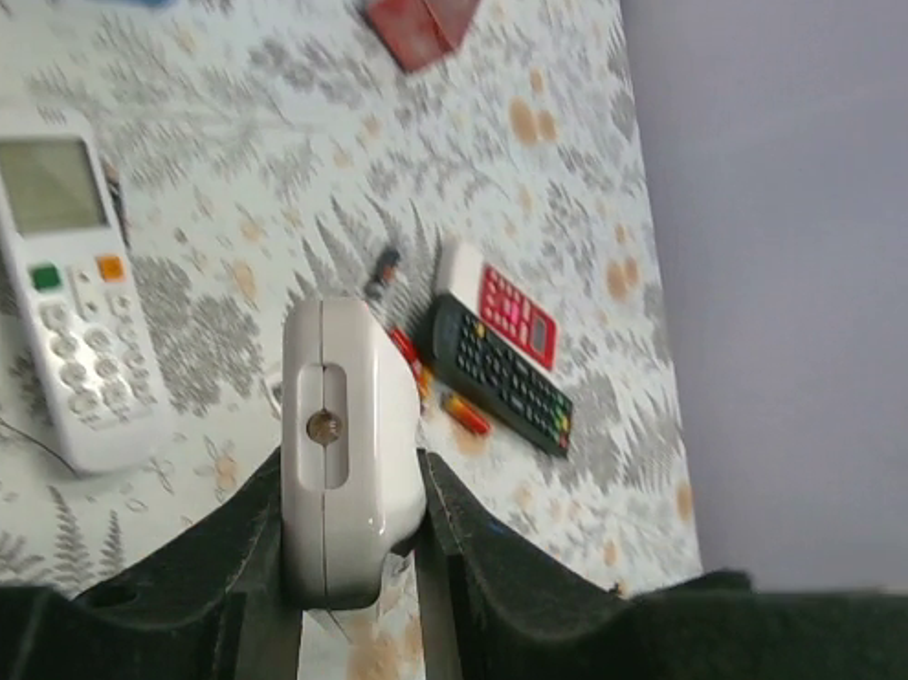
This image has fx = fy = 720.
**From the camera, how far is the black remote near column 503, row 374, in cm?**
That's 47.4 cm.

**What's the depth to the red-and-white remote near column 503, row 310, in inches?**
19.4 in or so.

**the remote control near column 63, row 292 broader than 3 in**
no

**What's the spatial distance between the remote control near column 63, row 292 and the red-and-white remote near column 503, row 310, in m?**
It's about 0.305 m.

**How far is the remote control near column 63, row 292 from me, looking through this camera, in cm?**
About 26.9 cm.

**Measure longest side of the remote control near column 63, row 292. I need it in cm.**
Around 14.0 cm, longest side.

